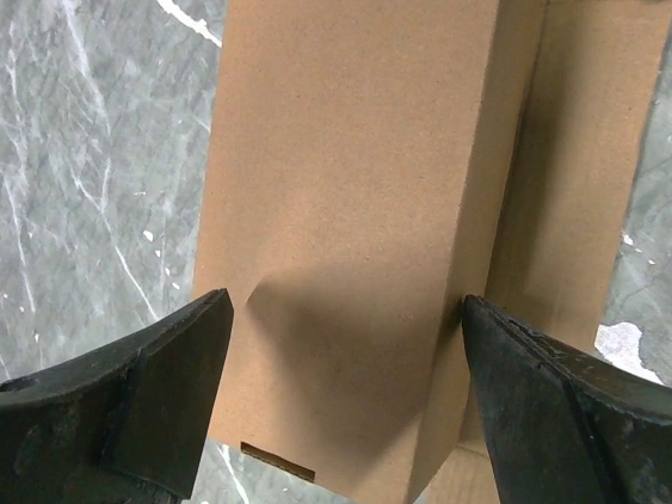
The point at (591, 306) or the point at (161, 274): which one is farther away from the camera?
the point at (161, 274)
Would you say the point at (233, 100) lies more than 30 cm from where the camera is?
no
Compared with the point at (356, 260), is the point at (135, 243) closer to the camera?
no
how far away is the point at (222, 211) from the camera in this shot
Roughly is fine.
about 16 cm
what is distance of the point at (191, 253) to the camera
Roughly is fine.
about 24 cm
